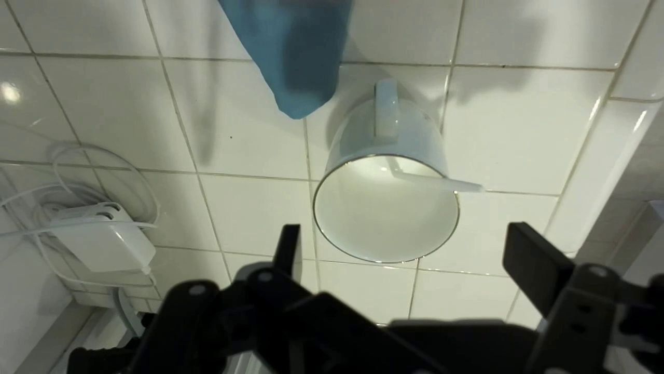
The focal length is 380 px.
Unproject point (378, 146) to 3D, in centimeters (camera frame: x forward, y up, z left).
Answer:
(21.1, 2.4, -2.5)

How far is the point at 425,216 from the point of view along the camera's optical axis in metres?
0.262

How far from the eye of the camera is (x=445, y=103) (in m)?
0.291

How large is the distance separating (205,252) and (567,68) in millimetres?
392

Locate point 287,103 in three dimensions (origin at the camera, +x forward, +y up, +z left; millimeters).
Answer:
(287, 65, 35)

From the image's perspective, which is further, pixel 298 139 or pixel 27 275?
pixel 27 275

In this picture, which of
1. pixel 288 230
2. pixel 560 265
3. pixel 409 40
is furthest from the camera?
pixel 409 40

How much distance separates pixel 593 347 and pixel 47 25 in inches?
15.30

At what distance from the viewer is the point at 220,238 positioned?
0.423 meters

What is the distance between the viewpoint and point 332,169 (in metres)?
0.220

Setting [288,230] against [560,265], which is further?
[288,230]

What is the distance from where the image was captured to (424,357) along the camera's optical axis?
7.5cm

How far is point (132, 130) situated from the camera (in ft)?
1.143

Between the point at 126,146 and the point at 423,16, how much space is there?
287 millimetres

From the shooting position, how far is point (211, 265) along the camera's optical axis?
1.494ft

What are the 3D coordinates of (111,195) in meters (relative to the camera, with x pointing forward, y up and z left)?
(0.406, -0.006, 0.238)

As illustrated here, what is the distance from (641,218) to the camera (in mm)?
1431

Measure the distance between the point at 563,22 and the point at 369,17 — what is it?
0.411 ft

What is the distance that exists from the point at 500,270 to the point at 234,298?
0.348 m

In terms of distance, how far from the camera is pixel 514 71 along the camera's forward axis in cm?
27.0

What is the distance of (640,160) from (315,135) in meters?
1.408

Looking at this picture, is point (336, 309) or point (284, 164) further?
point (284, 164)

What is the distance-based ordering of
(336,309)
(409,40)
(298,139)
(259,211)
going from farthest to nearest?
(259,211), (298,139), (409,40), (336,309)
